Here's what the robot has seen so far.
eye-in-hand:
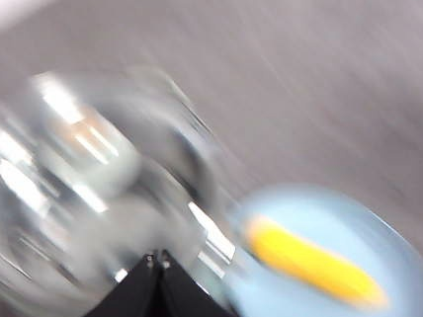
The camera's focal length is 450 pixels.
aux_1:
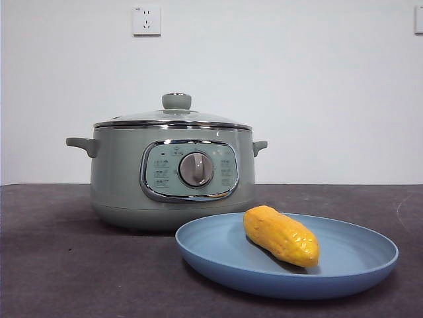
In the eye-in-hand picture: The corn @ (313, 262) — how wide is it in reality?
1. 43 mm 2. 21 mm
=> 1.
